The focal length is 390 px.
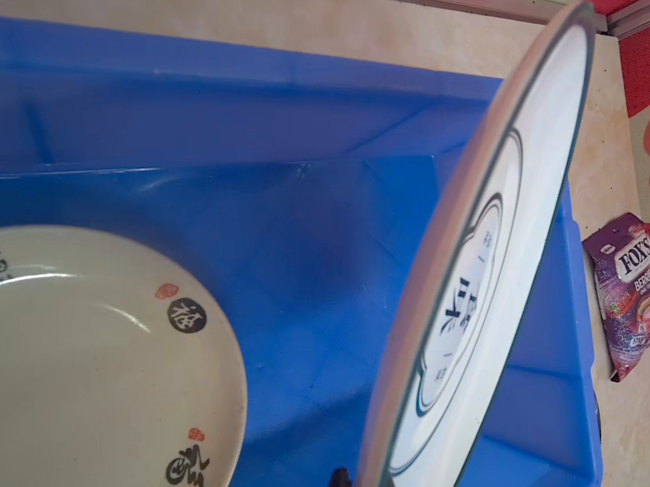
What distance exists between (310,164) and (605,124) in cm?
44.5

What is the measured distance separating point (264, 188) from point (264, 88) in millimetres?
90

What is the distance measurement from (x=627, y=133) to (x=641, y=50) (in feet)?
0.44

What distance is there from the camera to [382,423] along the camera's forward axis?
66 mm

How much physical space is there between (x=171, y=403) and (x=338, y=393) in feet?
0.32

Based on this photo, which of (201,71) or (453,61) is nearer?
(201,71)

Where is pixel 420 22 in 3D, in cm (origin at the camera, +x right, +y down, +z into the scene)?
(7.8, -16.4, 31.1)

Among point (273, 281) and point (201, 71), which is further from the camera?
point (273, 281)

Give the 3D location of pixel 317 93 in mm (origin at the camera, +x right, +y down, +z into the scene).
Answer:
(-2, -51, 145)

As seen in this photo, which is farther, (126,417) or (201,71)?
(126,417)

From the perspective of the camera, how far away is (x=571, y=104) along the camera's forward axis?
4.68 inches

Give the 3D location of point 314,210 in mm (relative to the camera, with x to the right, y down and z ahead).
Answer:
(-5, -18, 237)

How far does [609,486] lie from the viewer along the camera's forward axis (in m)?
0.42

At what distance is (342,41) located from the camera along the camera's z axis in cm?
27.0

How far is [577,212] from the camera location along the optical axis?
0.42 meters

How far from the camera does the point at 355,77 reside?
0.15m

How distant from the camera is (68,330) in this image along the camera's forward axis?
0.17 metres

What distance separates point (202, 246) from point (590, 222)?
44.3 centimetres

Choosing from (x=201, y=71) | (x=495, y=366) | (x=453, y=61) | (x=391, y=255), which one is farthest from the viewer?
(x=453, y=61)

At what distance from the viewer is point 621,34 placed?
53.2 centimetres

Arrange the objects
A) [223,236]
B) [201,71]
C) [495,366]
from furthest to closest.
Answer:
[223,236], [495,366], [201,71]

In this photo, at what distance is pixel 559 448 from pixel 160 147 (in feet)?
0.94

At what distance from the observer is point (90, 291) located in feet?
0.57
